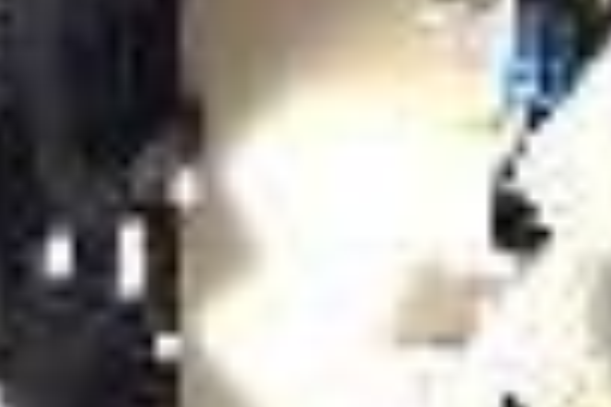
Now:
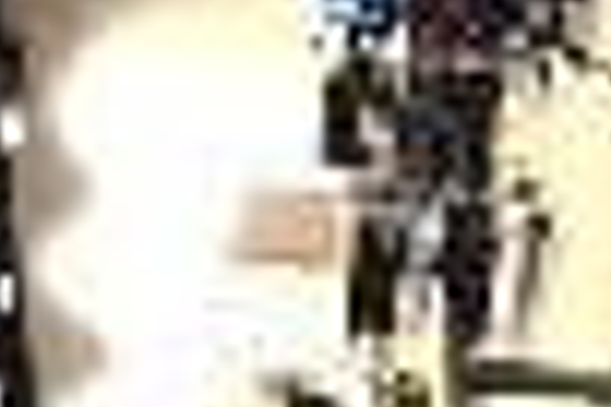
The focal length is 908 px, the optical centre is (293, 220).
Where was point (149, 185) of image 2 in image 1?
[321, 260]
